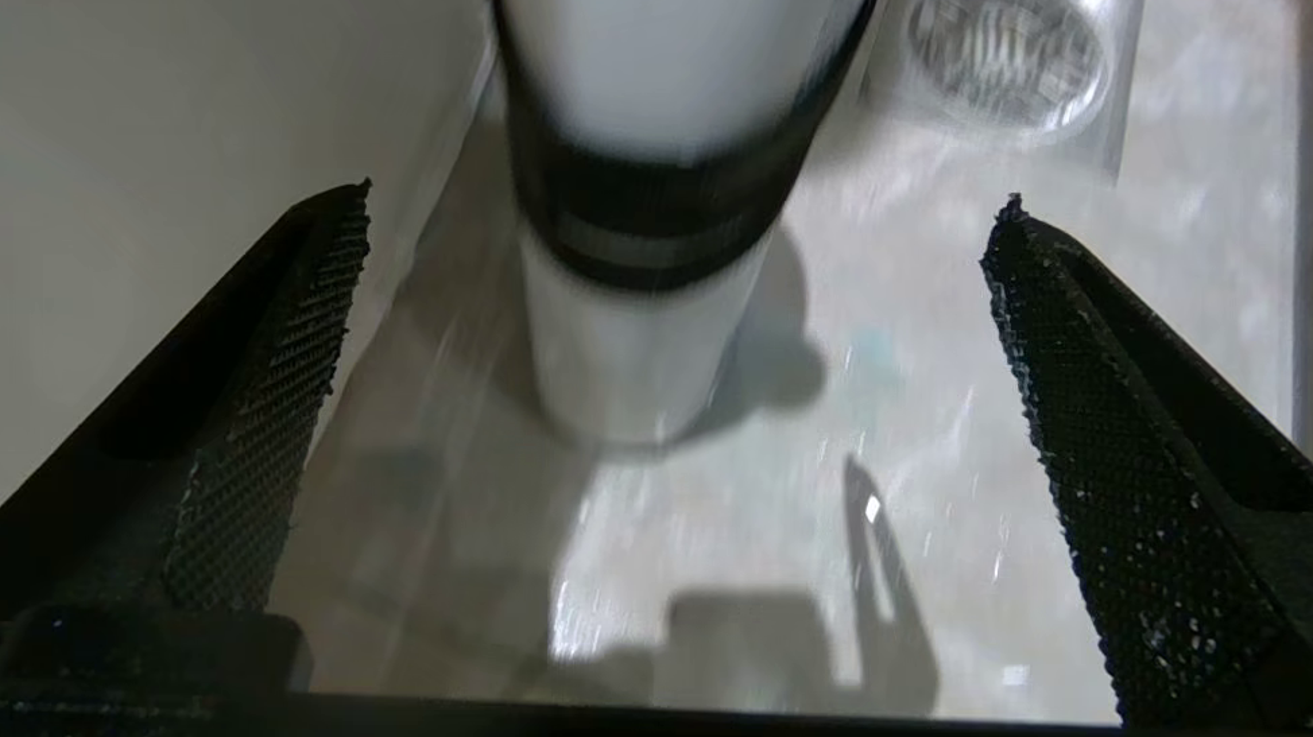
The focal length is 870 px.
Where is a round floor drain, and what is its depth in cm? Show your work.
Position in the image: (1000, 38)
Edge pixels: (910, 45), (1100, 67)
Size in the image = sqrt((1100 - 910)^2 + (67 - 45)^2) = 191 px
Actual size ≈ 8.0 cm
Distance from the camera = focal length * actual size / size in the image = 870 * 8.0 / 191 = 36.4 cm
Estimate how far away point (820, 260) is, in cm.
33.2
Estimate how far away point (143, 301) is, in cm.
19.1
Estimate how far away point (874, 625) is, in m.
0.27
